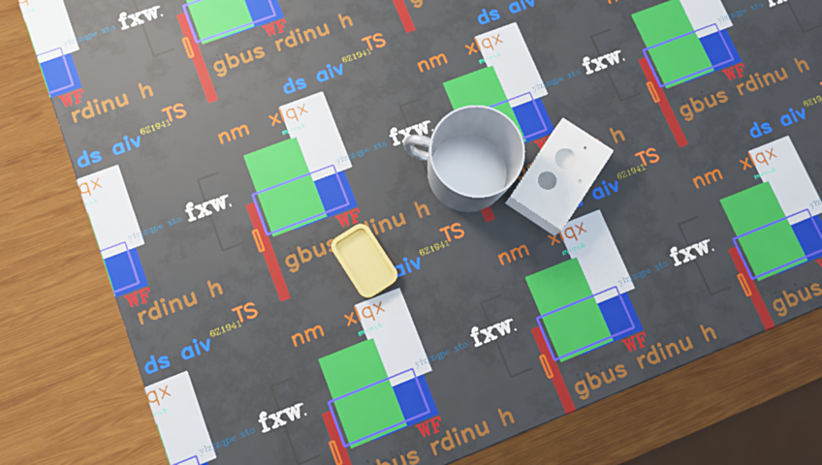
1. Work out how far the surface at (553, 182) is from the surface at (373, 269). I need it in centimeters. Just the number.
21.5
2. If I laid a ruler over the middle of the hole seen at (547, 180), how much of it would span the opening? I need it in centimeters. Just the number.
2.0
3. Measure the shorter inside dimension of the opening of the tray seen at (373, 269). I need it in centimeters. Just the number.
3.6
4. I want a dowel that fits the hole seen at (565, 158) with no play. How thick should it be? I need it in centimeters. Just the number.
2.4
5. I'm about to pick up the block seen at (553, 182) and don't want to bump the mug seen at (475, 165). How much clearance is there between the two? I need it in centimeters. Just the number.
0.7
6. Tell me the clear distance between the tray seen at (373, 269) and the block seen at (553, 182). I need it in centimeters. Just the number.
14.2
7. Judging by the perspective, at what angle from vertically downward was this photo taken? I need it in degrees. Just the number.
10
